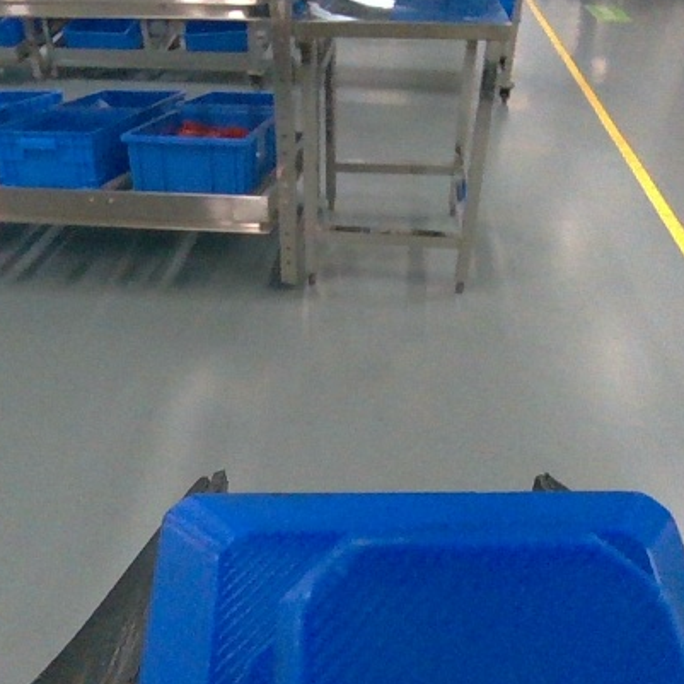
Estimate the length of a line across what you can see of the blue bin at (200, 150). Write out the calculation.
True size: about 39.6 cm
Opposite edges: (130, 150), (272, 150)
Size in the image = 272 - 130 = 142 px
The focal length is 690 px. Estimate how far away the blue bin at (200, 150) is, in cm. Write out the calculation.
Distance from the camera = focal length * true size / size in the image = 690 * 39.6 / 142 = 192.4 cm
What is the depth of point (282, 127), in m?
1.881
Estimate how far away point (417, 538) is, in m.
0.065
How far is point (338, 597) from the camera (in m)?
0.063
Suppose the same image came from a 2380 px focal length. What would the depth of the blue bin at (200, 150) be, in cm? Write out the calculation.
Distance from the camera = focal length * true size / size in the image = 2380 * 39.6 / 142 = 663.7 cm
